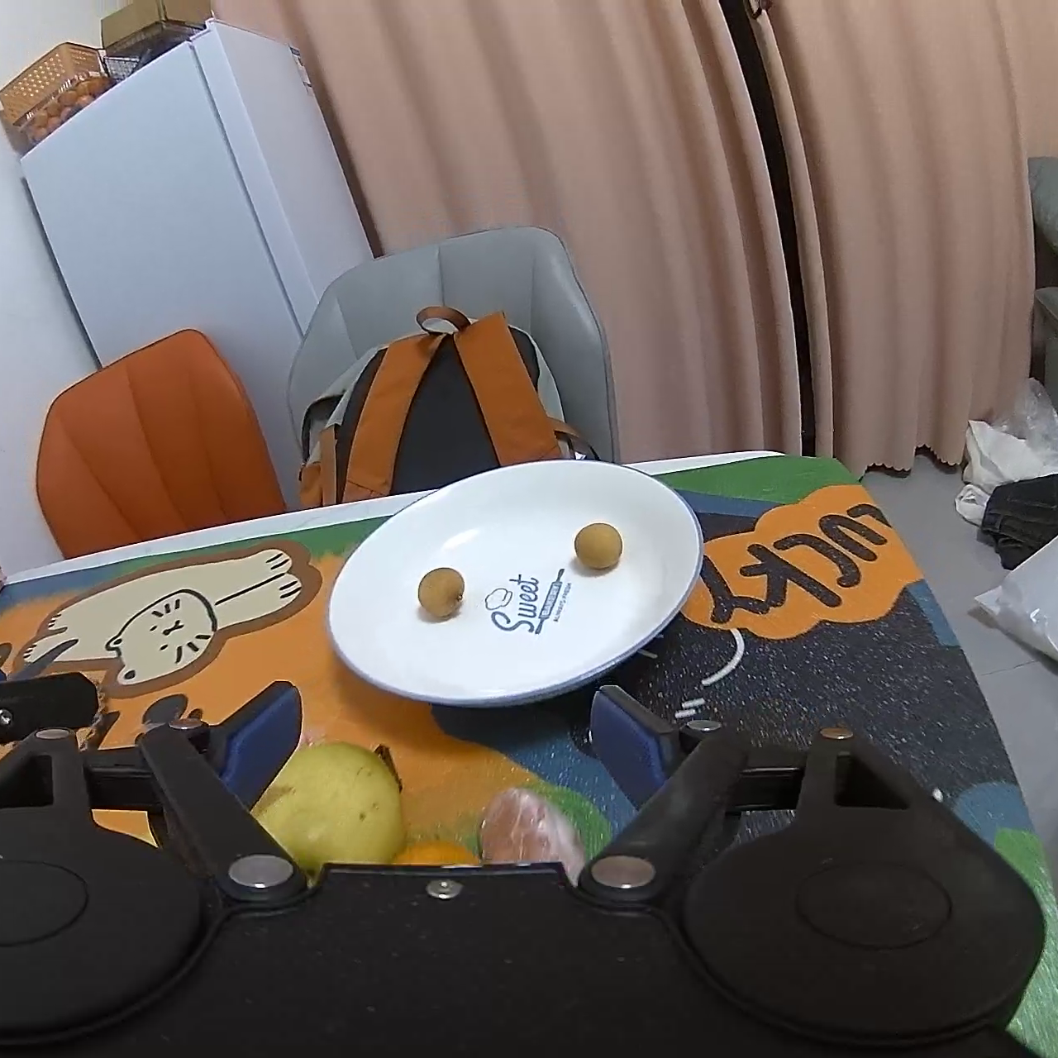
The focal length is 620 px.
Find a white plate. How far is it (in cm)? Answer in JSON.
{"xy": [538, 625], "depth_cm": 32.5}
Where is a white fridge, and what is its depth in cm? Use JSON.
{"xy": [193, 199], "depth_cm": 92.6}
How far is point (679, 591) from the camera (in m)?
0.27
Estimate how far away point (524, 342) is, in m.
0.71
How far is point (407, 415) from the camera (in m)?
0.73
